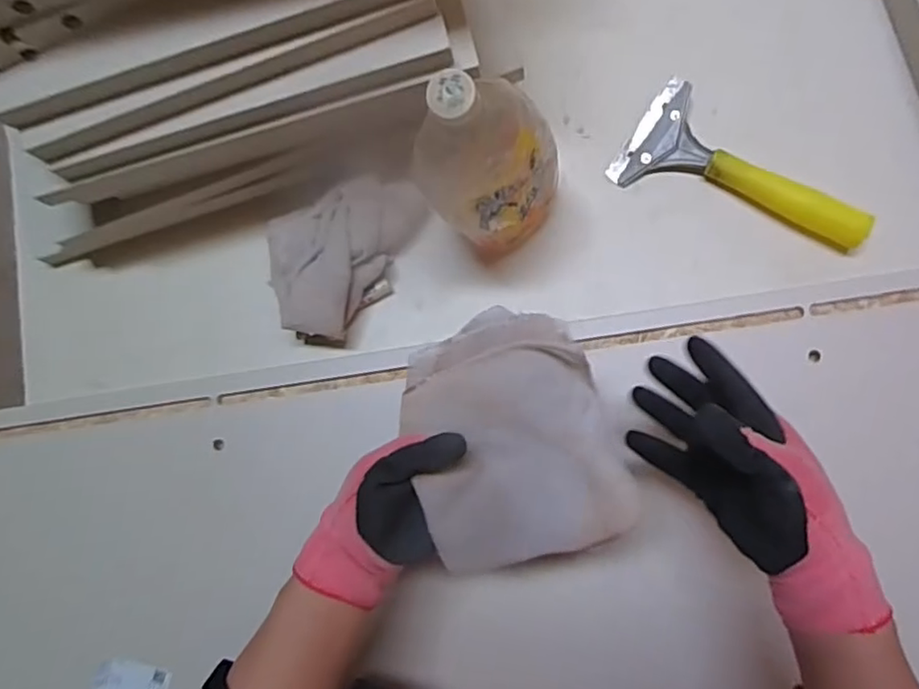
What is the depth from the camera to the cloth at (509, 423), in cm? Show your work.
Edge pixels: (484, 310), (568, 553)
Actual span parallel to the image plane ≈ 16.1 cm
Span in pixels = √((568 - 484)² + (553 - 310)²) = 257 px
Focal length ≈ 630 px
Depth = focal length × actual span / span in pixels = 630 × 16.1 / 257 = 39.5 cm
